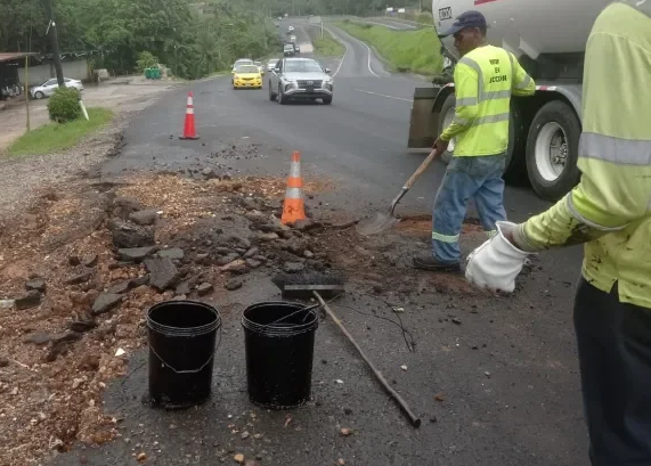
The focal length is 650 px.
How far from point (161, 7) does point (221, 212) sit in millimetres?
52708

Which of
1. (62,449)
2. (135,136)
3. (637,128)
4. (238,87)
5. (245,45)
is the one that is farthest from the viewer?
(245,45)

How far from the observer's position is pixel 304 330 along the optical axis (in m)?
3.39

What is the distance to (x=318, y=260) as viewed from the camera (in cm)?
565

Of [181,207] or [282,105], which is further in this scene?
[282,105]

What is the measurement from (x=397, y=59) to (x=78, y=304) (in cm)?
5792

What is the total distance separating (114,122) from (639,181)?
18.2 m

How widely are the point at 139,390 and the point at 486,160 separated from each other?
3156 millimetres

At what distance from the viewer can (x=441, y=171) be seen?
985 centimetres

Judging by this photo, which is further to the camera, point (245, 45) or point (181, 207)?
point (245, 45)

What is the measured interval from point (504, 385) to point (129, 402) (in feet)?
6.93

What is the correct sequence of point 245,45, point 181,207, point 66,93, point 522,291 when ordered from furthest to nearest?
point 245,45 > point 66,93 > point 181,207 > point 522,291

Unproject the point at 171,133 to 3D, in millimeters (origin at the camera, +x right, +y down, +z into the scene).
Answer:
(-3406, -2195, 14272)

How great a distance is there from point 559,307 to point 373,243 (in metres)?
1.94

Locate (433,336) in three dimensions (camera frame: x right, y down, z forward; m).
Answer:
(0.73, 0.69, 4.39)

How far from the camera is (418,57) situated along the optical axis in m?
53.5

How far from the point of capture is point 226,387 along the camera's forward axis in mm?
3691

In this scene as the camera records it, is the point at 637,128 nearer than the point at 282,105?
Yes

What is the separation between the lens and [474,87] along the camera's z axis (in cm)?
502

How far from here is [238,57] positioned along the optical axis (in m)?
76.5

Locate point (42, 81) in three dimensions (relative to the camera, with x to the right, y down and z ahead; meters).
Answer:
(-20.62, -11.06, 46.77)

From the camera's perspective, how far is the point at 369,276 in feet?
17.7

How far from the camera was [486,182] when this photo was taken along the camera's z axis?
543 centimetres
